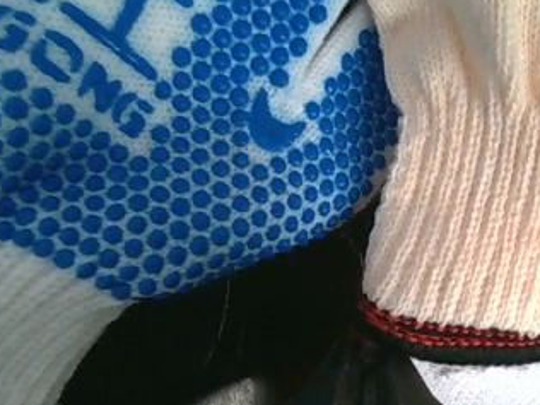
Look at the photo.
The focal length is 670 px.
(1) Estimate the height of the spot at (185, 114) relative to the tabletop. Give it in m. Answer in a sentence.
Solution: It's 0.016 m up.
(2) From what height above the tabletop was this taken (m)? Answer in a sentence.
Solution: It's 0.133 m up.
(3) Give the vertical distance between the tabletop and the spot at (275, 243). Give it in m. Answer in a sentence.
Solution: It's 0.015 m up.
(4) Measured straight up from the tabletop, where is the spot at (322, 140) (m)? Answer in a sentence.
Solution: It's 0.017 m up.
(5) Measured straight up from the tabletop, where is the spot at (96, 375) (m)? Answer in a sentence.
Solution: It's 0.000 m up.
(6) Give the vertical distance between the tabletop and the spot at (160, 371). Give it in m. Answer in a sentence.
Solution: It's 0.000 m up.
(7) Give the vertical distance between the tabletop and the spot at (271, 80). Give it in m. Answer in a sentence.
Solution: It's 0.016 m up.
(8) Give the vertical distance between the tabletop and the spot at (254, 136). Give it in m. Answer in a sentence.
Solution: It's 0.016 m up.
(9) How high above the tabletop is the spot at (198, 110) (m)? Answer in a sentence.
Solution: Its height is 0.016 m.
